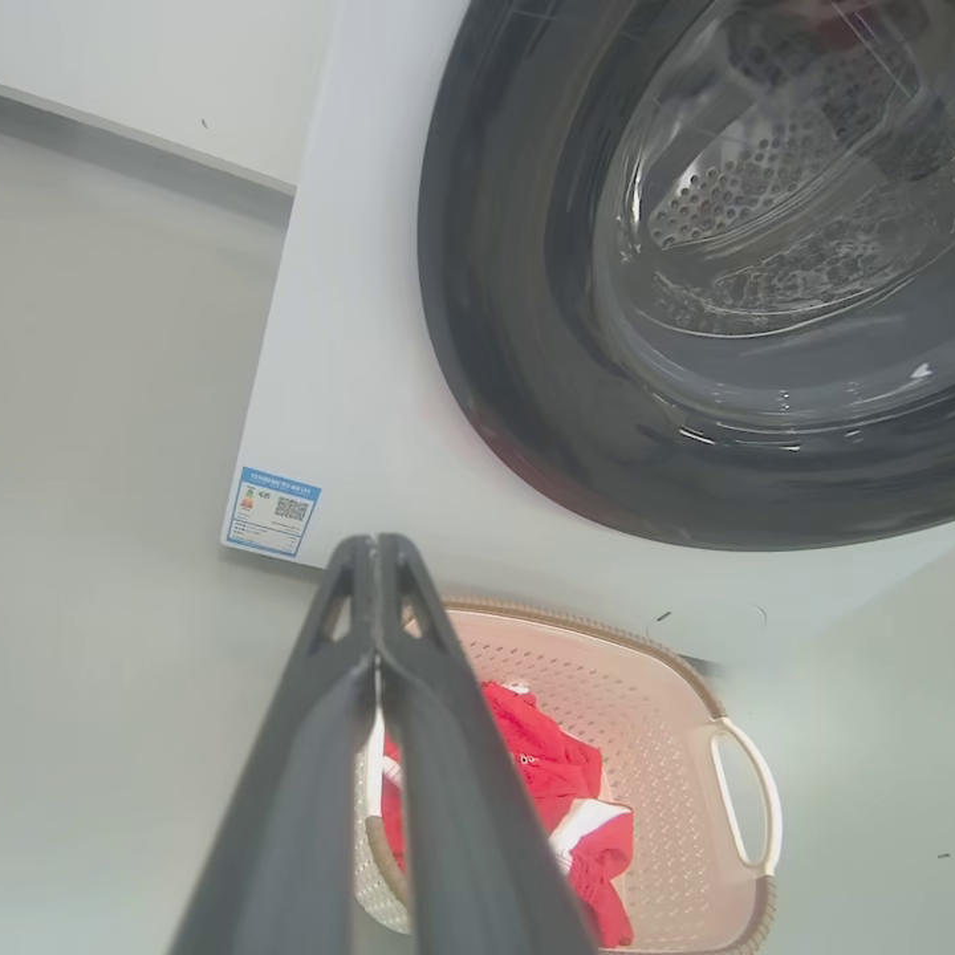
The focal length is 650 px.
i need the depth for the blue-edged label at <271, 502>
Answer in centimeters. It's about 57.7 centimeters away.
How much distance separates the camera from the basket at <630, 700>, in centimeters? Close to 58.7 centimeters.
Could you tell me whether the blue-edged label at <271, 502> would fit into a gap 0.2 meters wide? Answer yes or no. Yes.
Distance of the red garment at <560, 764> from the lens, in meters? That's 0.542 meters.
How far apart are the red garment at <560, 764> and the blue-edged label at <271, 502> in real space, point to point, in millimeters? About 332 millimeters, straight-line.
